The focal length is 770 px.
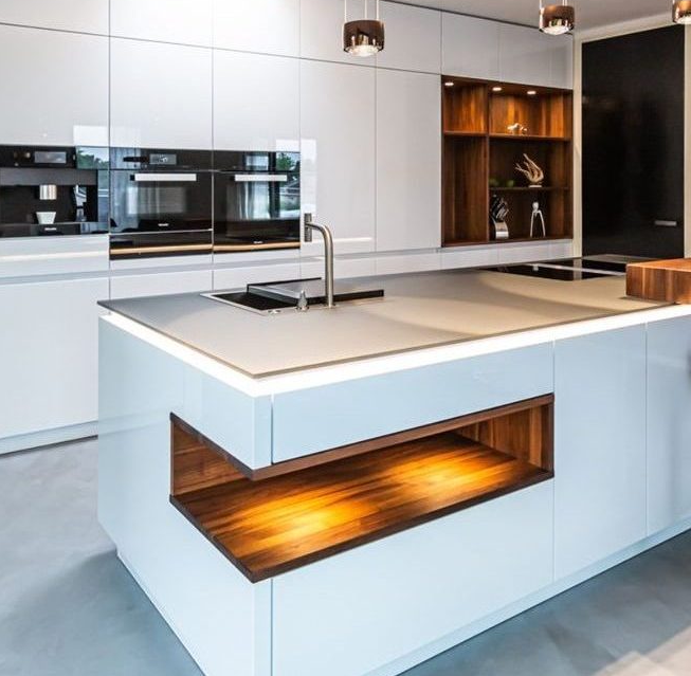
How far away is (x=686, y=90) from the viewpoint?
5390 millimetres

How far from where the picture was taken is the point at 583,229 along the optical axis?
245 inches

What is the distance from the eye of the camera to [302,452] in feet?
5.43

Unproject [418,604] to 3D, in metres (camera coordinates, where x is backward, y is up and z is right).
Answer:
(-1.90, -0.66, 0.18)

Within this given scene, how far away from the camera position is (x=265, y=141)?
445 centimetres

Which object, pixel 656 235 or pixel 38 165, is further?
pixel 656 235

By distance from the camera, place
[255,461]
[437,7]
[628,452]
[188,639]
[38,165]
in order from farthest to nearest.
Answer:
[437,7] > [38,165] > [628,452] > [188,639] > [255,461]

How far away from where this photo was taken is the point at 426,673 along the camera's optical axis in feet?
6.45

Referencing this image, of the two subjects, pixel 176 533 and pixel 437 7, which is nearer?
pixel 176 533

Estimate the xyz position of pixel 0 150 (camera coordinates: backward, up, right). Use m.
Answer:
(-3.65, 0.88, -1.62)

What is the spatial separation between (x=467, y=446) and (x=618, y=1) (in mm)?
3964

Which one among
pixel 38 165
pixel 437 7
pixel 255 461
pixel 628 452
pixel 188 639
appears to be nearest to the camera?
pixel 255 461

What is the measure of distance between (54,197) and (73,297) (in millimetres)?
508

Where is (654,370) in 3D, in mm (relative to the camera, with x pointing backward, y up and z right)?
(-2467, -106, 996)

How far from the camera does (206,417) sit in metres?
1.80

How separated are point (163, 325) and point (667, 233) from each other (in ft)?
14.9

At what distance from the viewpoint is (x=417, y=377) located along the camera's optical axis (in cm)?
182

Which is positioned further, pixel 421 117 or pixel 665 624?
pixel 421 117

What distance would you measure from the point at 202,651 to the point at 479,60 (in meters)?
4.66

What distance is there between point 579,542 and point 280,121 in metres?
3.08

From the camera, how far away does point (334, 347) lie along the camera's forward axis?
1.80 m

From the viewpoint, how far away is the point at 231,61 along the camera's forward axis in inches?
168

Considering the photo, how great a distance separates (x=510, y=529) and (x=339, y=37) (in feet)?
11.7
